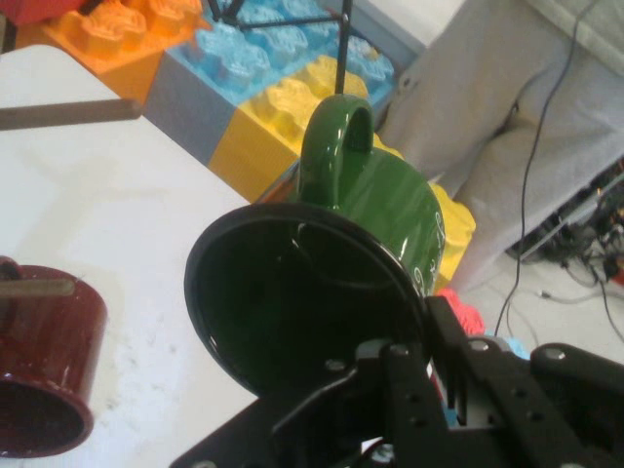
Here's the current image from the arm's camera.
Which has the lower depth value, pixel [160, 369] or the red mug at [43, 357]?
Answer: The red mug at [43, 357].
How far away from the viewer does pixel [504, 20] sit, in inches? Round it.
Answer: 37 inches.
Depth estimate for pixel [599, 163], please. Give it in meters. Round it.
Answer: 1.02 meters.
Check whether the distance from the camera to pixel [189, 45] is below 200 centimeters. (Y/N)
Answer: Y.
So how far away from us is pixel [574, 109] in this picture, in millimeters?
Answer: 962 millimeters.
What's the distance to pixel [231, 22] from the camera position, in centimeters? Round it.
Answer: 107 centimeters.
